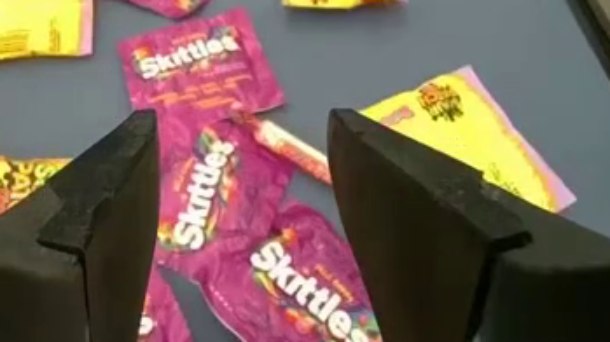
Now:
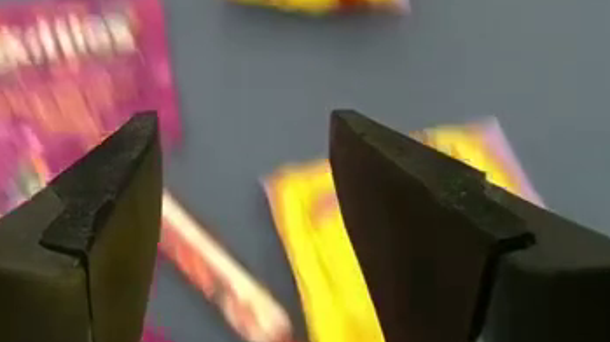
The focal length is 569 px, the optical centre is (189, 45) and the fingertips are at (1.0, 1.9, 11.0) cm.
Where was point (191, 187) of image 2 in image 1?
[301, 129]
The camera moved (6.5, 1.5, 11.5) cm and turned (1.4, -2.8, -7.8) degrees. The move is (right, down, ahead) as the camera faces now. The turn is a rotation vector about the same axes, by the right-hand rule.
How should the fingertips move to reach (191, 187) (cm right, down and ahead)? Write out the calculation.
In image 1: (301, 129)
Lens distortion: small
Corrected for the turn = (301, 129) rotated by (-1.4, 2.8, 7.8) degrees = (317, 161)
Disparity in x = 317 - 191 = 126 px
Pixels from centre = 317 - 189 = 128 px
Depth = (focal length × move right - pixels from centre × move ahead) / disparity = (569 × 6.5 - 128 × 11.5) / 126 = (3698.5 - 1472) / 126 = 2226.5 / 126 = 17.7 cm
Right of the camera = (x - centre x) × depth / focal length = (191 - 189) × 17.7 / 569 = 0.1 cm
Down from the camera = (y - centre y) × depth / focal length = (187 - 45) × 17.7 / 569 = 4.4 cm
Offset = (right, down, depth) - fingertips = (0.1, 4.4, 17.7) - (1.0, 1.9, 11.0) = (-0.9, 2.5, 6.7) cm
Between the fingers? no
